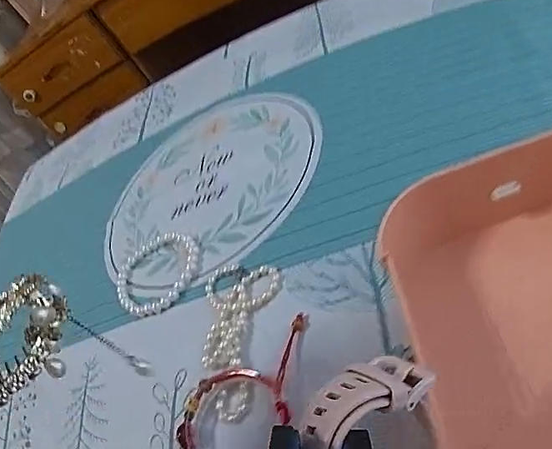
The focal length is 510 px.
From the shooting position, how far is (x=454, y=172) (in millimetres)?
224

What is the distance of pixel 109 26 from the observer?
1.046 meters

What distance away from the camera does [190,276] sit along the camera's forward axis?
0.340 metres

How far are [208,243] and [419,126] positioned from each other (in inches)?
6.50

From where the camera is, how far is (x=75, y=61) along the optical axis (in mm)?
1107

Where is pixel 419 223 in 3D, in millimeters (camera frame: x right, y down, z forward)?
(67, -2, 237)

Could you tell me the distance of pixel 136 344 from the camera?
33.1cm

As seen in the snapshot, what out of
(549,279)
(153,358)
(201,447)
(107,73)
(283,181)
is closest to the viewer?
(549,279)

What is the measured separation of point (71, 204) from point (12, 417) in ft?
0.786

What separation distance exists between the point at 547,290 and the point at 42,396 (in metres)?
0.356

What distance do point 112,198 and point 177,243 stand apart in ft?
0.453

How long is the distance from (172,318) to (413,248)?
169 millimetres

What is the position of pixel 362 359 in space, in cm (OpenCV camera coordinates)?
(4.2, 6.6, 24.2)

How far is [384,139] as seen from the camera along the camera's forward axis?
336mm

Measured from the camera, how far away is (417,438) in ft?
0.662

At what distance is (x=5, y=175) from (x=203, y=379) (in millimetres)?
1227

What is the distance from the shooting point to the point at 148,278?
370 mm

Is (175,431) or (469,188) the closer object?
(469,188)

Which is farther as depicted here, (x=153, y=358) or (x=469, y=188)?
(x=153, y=358)

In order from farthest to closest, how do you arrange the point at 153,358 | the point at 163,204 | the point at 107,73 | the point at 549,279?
the point at 107,73
the point at 163,204
the point at 153,358
the point at 549,279

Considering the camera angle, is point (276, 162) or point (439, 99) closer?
point (439, 99)

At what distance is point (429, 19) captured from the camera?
0.412m

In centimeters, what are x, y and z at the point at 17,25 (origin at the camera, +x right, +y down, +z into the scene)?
(-75.4, -61.3, 128.7)
